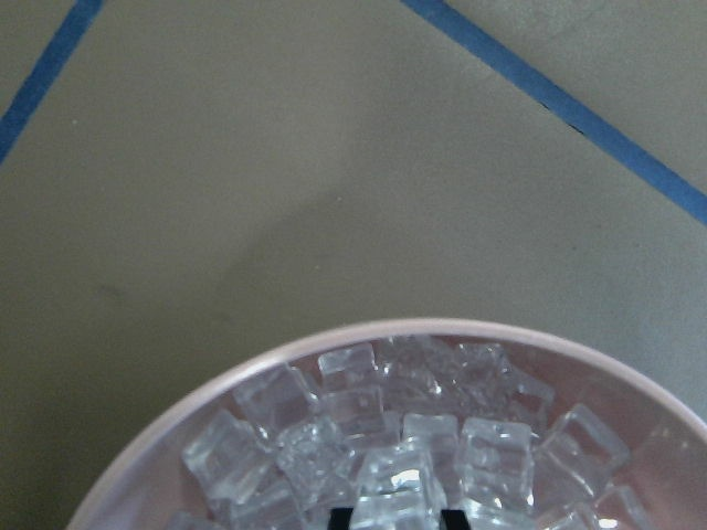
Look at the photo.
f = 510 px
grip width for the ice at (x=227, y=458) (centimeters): 2.7
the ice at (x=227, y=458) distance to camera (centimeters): 17.5
